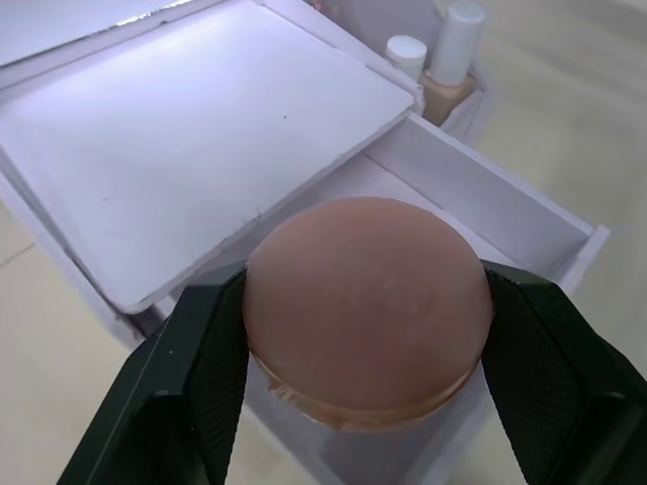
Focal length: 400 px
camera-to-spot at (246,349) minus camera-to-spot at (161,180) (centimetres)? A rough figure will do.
-8

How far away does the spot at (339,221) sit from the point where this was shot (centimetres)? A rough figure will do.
9

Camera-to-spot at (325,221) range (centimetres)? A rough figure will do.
9

